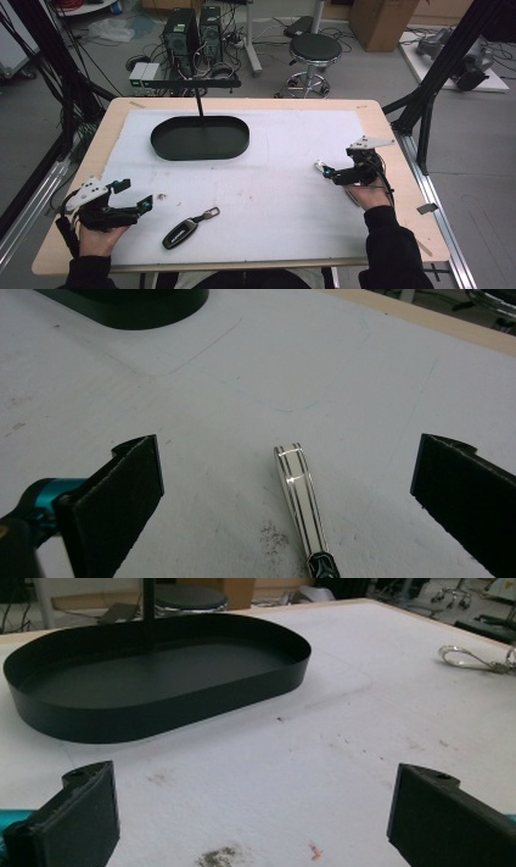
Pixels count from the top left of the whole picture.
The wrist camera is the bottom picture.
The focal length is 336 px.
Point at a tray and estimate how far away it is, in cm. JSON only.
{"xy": [85, 720], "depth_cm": 23.0}
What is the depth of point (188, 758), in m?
0.242
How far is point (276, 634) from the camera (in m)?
0.402
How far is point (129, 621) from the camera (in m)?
0.349
